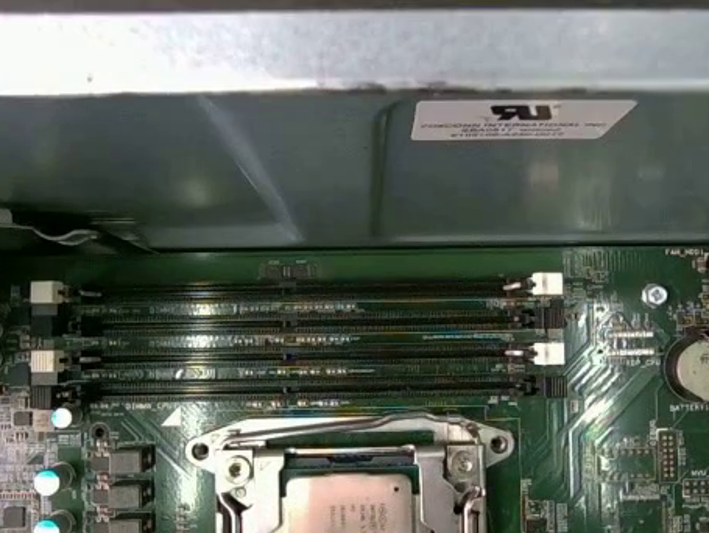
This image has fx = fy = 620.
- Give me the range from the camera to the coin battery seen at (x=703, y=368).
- about 186mm
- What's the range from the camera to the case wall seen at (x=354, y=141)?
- about 99mm
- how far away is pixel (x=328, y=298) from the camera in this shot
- about 196mm
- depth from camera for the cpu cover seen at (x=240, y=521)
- about 185mm
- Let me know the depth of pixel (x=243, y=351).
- about 195mm
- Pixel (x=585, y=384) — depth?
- about 192mm
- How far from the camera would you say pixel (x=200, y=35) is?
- about 51mm
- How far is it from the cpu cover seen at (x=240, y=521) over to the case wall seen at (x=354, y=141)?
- about 135mm
